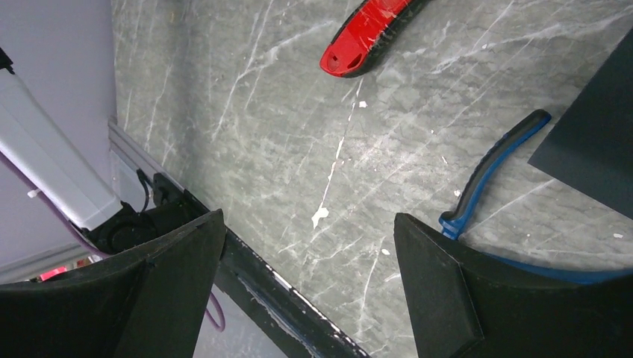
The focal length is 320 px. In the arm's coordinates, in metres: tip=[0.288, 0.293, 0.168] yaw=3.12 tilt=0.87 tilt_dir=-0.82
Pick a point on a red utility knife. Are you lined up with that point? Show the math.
Red utility knife: at (378, 19)
Where the gripper would land, going straight down: (436, 159)
Gap right in the image ≈ -0.044 m
Gap up in the image ≈ 0.105 m
Image right, in the arm's axes = (cos(yaw), sin(yaw)) = (cos(3.12), sin(3.12)) = (-1.000, 0.022)
Image up, in the arm's axes = (-sin(yaw), cos(yaw)) = (-0.022, -1.000)
Move = gap right * image right + gap up * image up = -0.044 * (-1.000, 0.022) + 0.105 * (-0.022, -1.000) = (0.042, -0.106) m
New position = tip + move = (0.288, 0.293) + (0.042, -0.106) = (0.330, 0.187) m
Distance to move = sqrt(0.042^2 + (-0.106)^2) = 0.114 m
Lined up (within 0.02 m)? 0.114 >= 0.02, so no
